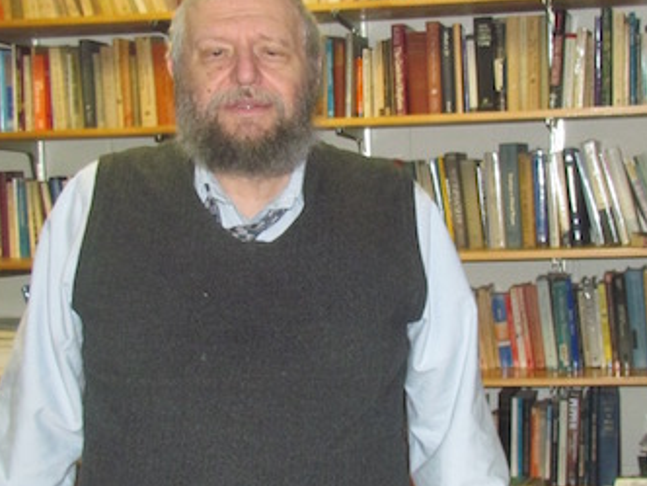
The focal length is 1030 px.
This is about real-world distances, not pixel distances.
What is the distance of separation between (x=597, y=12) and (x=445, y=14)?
443 mm

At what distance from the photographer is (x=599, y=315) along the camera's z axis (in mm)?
2835

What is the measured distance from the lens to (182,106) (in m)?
1.46

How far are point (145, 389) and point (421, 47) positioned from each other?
1.80 metres

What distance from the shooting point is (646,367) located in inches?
110

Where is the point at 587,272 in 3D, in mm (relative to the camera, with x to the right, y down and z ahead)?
(786, 87, 3040)

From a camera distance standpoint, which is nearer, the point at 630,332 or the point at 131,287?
the point at 131,287

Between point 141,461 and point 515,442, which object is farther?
point 515,442

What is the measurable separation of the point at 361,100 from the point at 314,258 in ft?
5.30

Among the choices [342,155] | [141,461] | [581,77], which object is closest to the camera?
[141,461]

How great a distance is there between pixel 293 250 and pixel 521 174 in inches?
63.7

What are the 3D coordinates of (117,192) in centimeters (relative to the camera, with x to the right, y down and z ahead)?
(-28, -7, 138)

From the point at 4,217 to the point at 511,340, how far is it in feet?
5.00

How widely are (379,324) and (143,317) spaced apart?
298 mm

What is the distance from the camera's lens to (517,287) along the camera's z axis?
9.42 ft

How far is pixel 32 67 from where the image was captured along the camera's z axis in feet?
9.92

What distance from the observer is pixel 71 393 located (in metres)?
1.36

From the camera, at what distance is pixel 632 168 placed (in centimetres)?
278

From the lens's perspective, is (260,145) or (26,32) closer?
(260,145)

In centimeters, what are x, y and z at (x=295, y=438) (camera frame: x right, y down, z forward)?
(-3, 24, 124)

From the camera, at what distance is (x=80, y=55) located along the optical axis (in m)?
3.00

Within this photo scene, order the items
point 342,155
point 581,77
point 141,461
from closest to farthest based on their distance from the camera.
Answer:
point 141,461, point 342,155, point 581,77

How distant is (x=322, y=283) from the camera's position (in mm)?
1304
